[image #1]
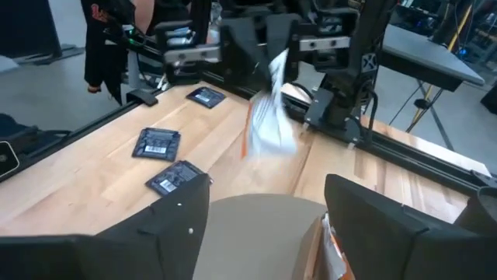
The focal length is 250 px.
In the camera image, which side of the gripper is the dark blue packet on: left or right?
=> Left.
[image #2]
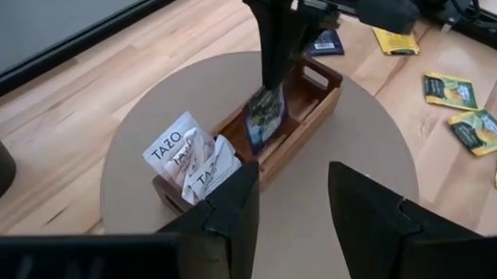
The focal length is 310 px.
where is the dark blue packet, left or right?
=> Right.
